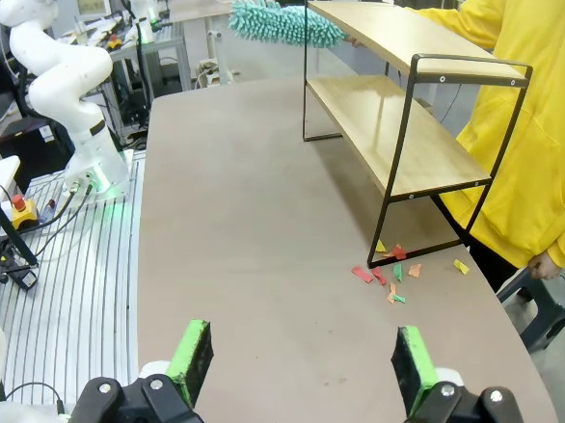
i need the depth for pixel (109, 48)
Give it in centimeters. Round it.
198
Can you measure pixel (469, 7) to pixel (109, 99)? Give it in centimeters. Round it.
232
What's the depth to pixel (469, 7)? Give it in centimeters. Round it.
63
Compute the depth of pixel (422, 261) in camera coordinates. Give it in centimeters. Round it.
58
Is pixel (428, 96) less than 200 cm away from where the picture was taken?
no
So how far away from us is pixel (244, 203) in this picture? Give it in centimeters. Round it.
69
